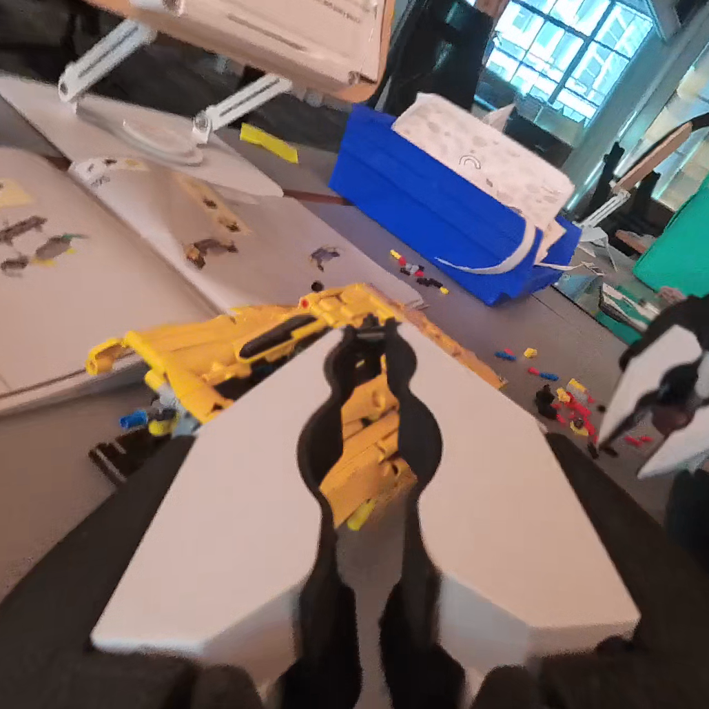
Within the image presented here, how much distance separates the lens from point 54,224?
1.043ft

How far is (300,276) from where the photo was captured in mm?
446

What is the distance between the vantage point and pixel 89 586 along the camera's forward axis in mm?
70

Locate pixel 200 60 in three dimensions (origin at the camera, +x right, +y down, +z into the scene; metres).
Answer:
(-1.062, -2.060, 4.089)

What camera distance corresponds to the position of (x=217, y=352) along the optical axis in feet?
0.77

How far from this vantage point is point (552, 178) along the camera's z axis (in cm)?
73.4

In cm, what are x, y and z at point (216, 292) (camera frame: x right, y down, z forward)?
(-8.3, -3.7, 34.6)

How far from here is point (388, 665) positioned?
208 millimetres

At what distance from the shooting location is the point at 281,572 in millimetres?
71

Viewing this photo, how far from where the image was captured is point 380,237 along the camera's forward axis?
0.65m

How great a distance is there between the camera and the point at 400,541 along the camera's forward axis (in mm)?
266
